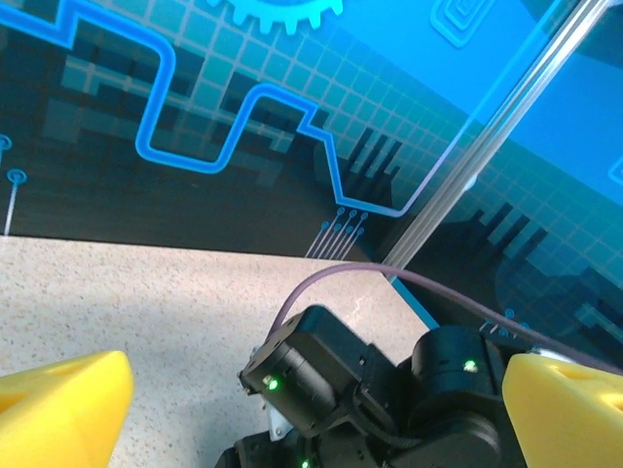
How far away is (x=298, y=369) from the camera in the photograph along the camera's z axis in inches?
9.14

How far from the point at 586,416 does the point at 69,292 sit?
0.508 metres

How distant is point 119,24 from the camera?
394 mm

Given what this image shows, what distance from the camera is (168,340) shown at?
1.521 feet

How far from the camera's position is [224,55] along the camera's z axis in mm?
466

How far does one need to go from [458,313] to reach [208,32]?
29.09 inches

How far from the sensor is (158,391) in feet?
1.325

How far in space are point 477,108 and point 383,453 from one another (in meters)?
0.733

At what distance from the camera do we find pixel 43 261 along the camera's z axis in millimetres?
462

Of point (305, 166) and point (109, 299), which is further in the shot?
point (305, 166)

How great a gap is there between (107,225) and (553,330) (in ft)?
2.595

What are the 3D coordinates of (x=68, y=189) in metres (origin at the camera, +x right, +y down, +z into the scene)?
(-0.305, -0.055, 0.472)

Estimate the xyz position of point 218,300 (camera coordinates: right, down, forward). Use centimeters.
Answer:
(-13.9, 10.0, 56.6)

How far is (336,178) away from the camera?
0.701 m

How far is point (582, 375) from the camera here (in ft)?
0.252

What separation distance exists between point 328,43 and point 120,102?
285 mm

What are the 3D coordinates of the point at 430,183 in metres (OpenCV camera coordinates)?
(0.271, -0.112, 0.860)

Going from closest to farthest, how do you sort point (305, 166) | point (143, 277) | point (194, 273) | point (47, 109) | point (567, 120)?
point (47, 109), point (143, 277), point (194, 273), point (305, 166), point (567, 120)

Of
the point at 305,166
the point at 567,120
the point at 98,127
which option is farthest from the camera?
the point at 567,120

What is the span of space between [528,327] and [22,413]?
84.5 cm

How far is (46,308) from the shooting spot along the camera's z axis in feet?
1.362

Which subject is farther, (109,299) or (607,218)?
(607,218)

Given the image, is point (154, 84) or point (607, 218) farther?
point (607, 218)
